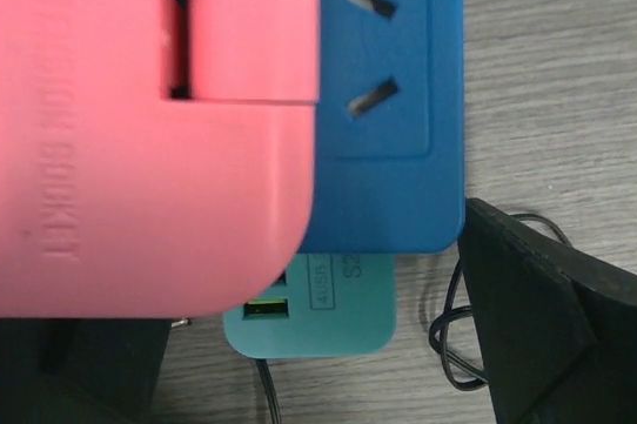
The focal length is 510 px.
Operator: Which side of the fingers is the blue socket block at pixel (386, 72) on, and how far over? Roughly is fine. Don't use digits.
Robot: Right one centimetre.
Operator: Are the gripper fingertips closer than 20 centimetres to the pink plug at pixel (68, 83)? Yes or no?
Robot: Yes.
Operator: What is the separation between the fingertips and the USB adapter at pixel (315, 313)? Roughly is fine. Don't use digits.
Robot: Three centimetres.
